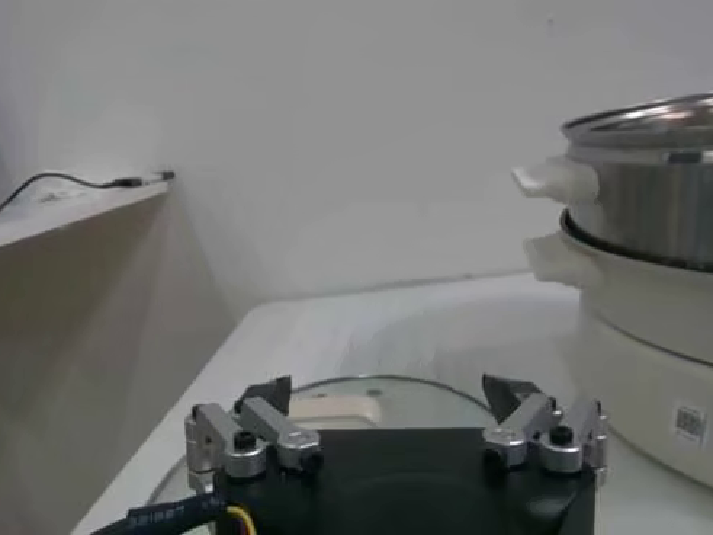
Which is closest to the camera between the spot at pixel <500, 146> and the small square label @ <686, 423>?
small square label @ <686, 423>
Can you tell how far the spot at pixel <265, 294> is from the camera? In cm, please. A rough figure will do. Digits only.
78
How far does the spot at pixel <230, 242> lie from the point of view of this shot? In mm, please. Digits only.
760
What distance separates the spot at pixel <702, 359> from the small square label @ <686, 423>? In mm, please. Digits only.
41
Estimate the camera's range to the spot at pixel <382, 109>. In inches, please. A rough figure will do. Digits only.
26
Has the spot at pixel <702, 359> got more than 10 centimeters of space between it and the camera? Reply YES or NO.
YES.
